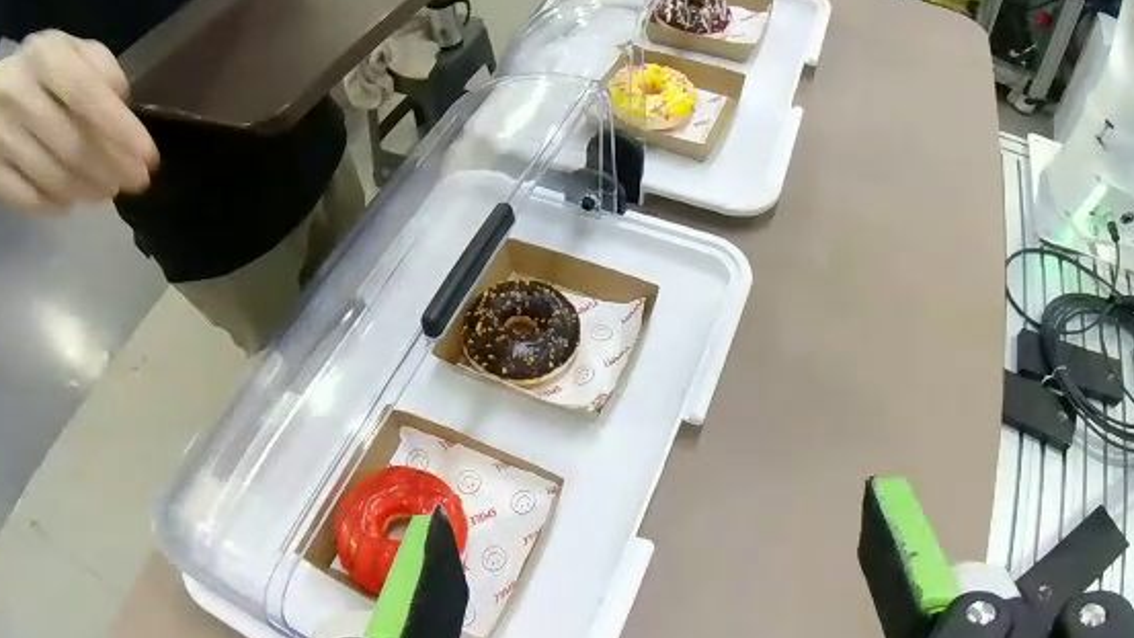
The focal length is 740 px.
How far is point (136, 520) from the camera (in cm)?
133.0
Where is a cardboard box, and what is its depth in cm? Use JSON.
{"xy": [739, 54], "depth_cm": 82.6}
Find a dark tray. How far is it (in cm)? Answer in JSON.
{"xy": [259, 48], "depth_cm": 59.5}
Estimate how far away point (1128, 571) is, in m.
0.603
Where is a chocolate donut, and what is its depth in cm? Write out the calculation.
Pixel: (519, 327)
Edges: (464, 332), (579, 332)
Apparent size = 579 − 464 = 115 px
Actual size ≈ 8.9 cm
Depth = focal length × actual size ÷ apparent size = 740 × 8.9 ÷ 115 = 57.3 cm
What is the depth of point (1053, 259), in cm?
85.8
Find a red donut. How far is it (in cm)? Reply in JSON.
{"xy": [392, 495], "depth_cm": 48.3}
